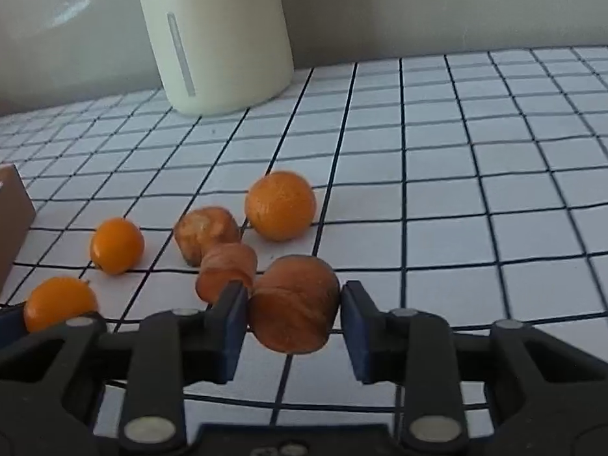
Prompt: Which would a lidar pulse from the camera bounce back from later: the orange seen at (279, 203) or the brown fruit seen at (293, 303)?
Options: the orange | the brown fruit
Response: the orange

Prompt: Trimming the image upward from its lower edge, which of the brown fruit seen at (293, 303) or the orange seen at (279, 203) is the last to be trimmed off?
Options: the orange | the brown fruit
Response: the orange

